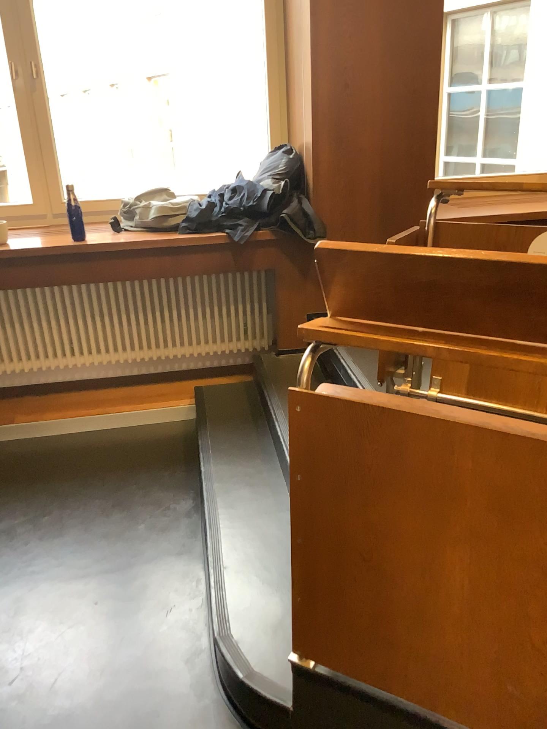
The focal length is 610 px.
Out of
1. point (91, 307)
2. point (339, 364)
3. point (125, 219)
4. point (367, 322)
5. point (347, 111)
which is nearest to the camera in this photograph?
point (367, 322)

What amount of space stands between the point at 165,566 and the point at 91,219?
2001 mm

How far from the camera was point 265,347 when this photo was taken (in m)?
3.30

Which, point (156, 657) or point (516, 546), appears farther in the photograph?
point (156, 657)

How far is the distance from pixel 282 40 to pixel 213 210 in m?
1.06

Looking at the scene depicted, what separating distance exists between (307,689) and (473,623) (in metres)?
0.49

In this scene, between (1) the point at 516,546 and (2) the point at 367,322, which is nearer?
(1) the point at 516,546

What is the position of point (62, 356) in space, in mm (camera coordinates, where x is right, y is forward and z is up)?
(-1152, 3344, 3)

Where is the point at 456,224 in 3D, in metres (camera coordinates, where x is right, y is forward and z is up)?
(0.75, 2.50, 0.54)

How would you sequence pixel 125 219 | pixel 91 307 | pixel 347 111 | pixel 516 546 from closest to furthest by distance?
pixel 516 546 → pixel 347 111 → pixel 125 219 → pixel 91 307

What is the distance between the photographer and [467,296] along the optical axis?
1.03 m

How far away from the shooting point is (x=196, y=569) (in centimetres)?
213

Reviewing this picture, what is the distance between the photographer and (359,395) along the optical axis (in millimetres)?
1068

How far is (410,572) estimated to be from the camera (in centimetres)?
112

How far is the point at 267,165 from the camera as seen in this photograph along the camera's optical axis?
10.1 ft

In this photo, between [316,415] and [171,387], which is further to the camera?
[171,387]

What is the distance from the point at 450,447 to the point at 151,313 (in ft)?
8.44

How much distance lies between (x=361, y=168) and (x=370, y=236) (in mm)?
319

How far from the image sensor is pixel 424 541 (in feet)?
3.58

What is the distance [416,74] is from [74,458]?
7.82 ft

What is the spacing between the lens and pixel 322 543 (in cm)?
120

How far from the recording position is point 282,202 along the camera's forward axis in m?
2.97

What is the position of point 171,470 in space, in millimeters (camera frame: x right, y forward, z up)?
(-462, 2773, -517)
